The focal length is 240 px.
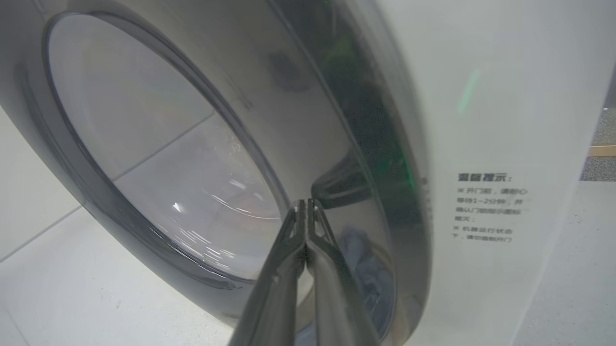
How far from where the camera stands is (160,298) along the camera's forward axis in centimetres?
78.9

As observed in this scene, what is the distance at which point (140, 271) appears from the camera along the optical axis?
37.03 inches

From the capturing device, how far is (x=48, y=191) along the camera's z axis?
53.27 inches

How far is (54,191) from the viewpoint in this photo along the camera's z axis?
4.465ft

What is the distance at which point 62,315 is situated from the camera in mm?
850

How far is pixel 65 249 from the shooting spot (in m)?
1.287

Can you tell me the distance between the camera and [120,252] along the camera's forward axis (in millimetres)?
1112

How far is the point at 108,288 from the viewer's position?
910 mm

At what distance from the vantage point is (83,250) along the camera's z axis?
4.043 ft
